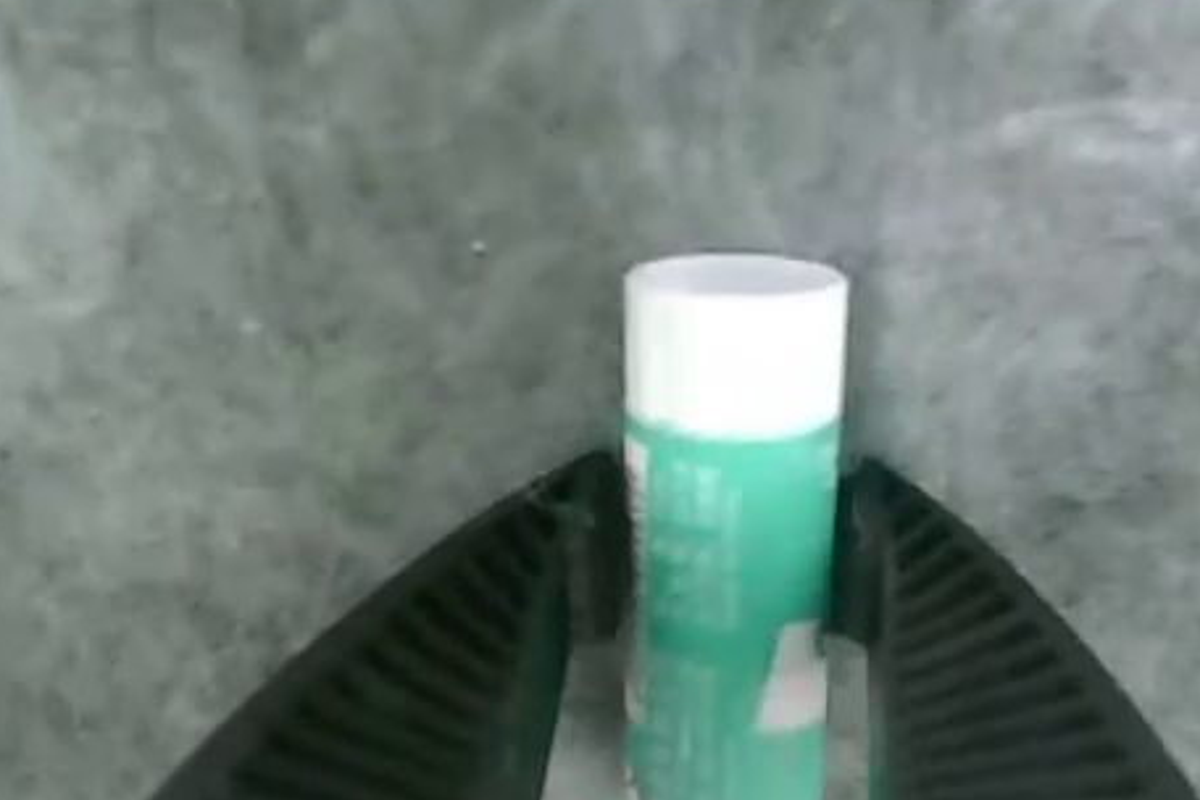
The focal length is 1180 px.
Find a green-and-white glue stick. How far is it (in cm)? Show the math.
Position in the image: (732, 422)
Edges: (638, 593), (827, 596)
Size in the image = sqrt((827 - 638)^2 + (596 - 593)^2) = 189 px
True size: about 1.9 cm
Distance = focal length * true size / size in the image = 1180 * 1.9 / 189 = 11.9 cm
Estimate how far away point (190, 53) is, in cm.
10.8
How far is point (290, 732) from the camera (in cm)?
8.9
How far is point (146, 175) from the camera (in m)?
0.111
